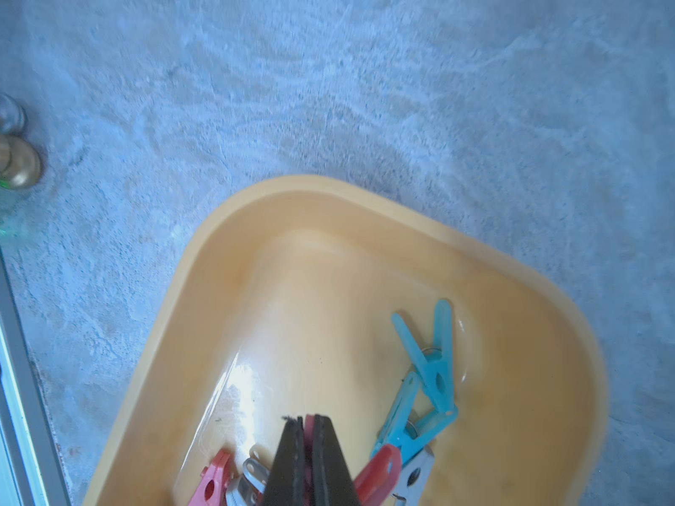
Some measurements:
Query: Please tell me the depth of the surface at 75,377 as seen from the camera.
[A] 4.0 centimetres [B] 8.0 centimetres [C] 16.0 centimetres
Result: C
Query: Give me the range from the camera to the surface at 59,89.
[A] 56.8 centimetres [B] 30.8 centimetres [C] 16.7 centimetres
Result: C
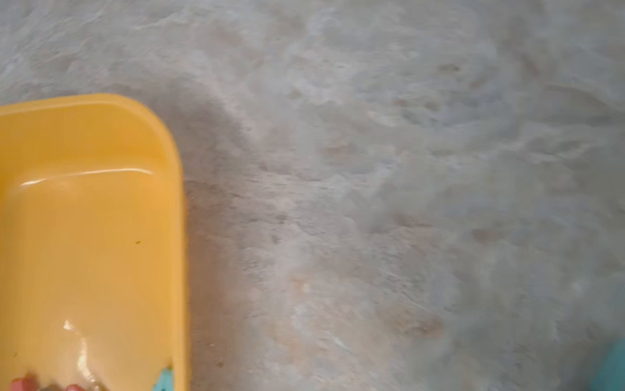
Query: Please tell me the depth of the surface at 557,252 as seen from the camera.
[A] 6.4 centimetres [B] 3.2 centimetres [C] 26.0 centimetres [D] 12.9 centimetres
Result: C
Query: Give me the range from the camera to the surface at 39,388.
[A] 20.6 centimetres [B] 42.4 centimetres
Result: A
